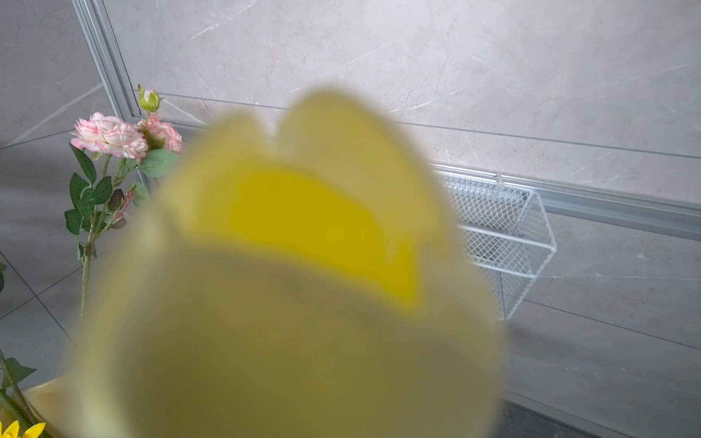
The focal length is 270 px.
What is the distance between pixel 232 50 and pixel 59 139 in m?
0.369

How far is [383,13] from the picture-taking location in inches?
13.02

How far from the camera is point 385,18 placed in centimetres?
33.3

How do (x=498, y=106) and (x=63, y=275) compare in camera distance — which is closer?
(x=498, y=106)

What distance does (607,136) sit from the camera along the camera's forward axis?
334mm

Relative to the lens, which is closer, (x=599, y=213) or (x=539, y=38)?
(x=539, y=38)

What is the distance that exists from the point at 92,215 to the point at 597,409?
0.895m

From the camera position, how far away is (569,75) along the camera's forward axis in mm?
314

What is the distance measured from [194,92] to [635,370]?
889 mm

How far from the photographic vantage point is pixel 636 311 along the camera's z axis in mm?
432

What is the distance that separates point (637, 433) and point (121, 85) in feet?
3.875

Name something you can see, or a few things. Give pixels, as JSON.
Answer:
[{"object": "pale yellow tulip", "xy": [292, 283]}]

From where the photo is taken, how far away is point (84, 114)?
0.474 m

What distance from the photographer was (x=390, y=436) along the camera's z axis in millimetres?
140

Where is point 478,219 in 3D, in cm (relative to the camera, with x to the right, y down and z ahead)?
(18.9, 0.1, 41.6)

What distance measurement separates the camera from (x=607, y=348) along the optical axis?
1.570 ft

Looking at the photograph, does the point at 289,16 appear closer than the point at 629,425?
Yes

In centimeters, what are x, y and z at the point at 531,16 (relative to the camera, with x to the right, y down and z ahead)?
(19.2, -20.2, 29.6)
